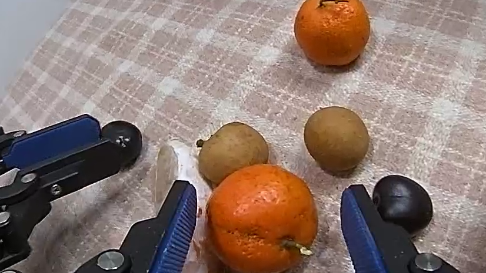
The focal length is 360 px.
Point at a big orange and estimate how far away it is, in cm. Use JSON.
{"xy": [260, 212], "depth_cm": 11.3}
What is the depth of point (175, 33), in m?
0.236
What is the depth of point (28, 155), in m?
0.167
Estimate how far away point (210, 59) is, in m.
0.210
